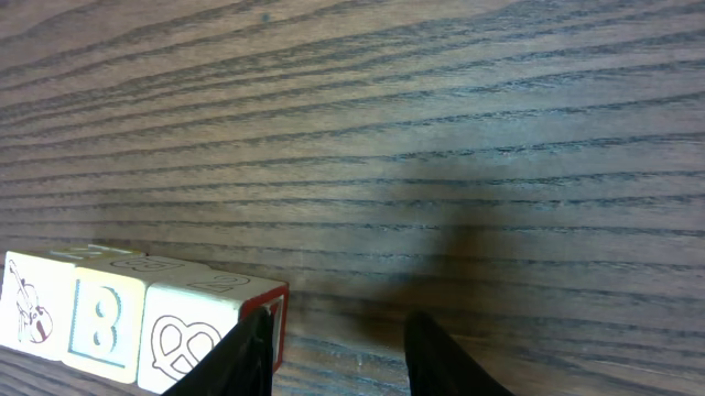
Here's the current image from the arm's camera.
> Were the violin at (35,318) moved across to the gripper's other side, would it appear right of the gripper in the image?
Yes.
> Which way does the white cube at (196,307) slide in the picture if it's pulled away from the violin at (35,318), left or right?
Right.
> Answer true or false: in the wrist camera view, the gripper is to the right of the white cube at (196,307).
True.
